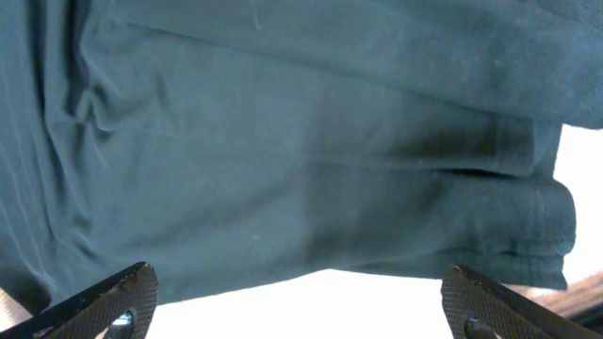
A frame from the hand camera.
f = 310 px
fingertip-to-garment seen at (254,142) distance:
15cm
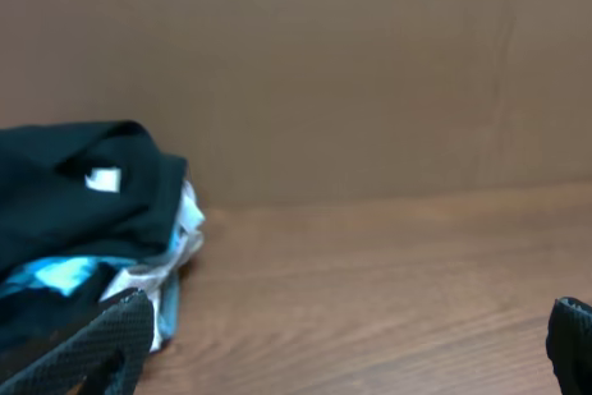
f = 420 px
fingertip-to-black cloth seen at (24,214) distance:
36cm
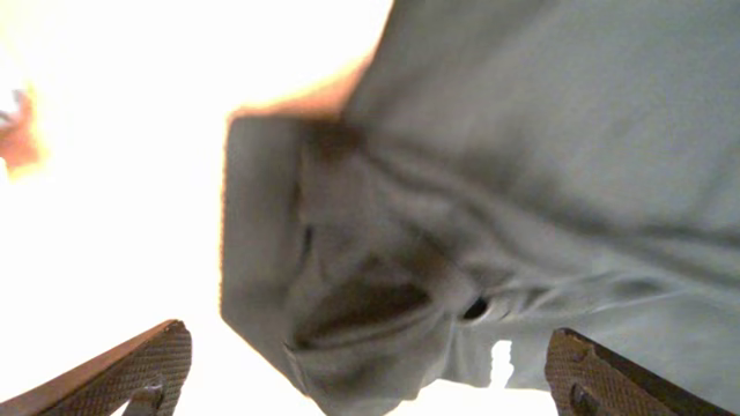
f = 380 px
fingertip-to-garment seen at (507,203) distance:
15cm
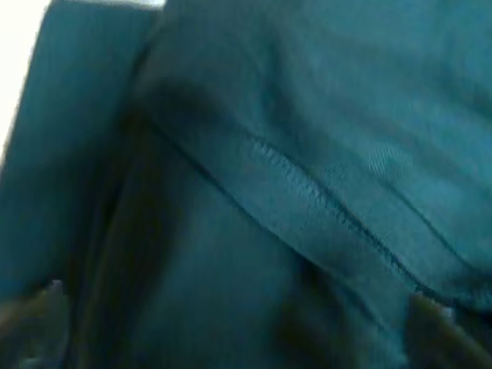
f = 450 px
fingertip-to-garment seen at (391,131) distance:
9cm
